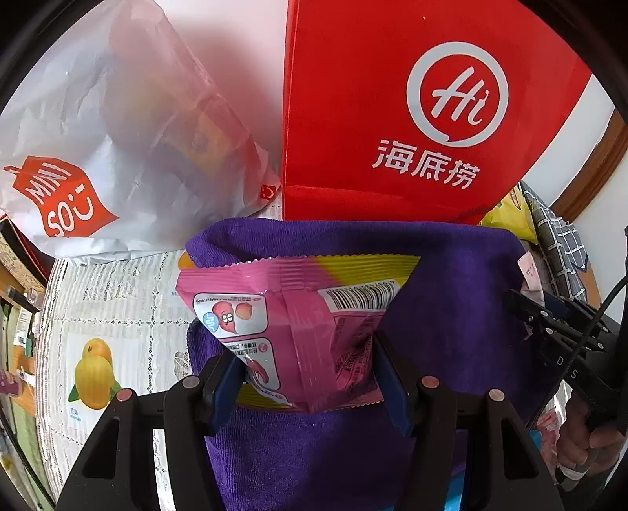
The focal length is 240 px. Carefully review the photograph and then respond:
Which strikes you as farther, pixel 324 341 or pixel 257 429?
pixel 257 429

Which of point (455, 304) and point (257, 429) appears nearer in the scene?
point (257, 429)

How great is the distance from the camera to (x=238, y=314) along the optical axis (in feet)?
0.26

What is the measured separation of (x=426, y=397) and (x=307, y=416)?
0.10 m

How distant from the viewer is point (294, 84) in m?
0.10

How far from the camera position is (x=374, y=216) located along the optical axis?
8.10 inches

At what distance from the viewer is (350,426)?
0.14 m

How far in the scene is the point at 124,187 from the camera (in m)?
0.10

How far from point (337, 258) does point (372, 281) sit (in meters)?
0.02

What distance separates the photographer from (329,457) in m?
0.13

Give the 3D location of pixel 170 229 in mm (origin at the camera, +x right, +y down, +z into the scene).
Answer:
(-102, -32, 153)

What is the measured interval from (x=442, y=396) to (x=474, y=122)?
173 mm

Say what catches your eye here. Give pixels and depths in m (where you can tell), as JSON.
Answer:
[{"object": "red paper bag", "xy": [412, 110], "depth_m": 0.118}, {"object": "pale sachet", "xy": [530, 275]}, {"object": "white plastic bag", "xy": [98, 157]}, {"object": "purple towel", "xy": [451, 283], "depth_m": 0.205}]

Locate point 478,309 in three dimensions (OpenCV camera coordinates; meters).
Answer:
(0.169, 0.037, 0.196)

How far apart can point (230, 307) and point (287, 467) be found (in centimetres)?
11.4

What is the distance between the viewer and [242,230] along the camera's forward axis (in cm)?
16.8

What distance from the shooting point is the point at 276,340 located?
0.255 feet
